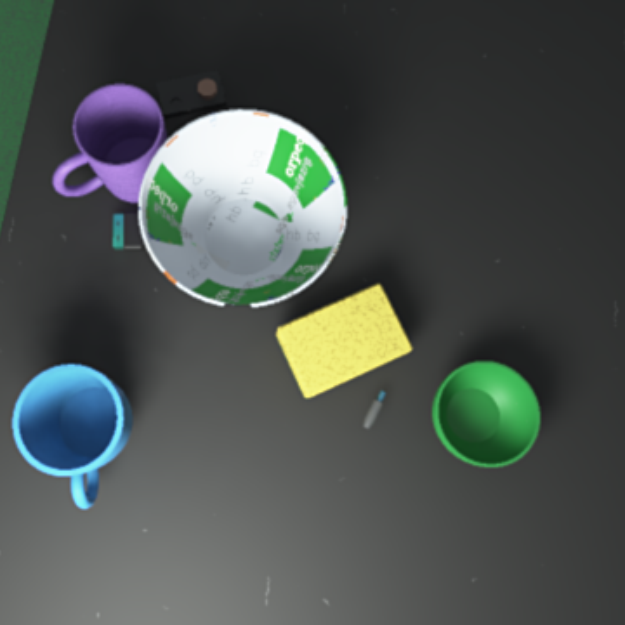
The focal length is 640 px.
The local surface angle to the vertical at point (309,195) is 31°.
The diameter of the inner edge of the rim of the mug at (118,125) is 0.073 metres.
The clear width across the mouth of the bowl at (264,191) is 0.172 metres.
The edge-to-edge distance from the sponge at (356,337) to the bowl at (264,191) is 0.031 metres.
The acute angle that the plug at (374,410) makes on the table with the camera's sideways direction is 63°.
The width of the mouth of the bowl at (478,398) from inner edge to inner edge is 0.086 metres.
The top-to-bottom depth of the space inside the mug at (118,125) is 0.090 metres.
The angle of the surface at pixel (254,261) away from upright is 89°.
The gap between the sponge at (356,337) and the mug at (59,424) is 0.146 metres.
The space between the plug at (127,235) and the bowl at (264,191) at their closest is 0.040 metres.
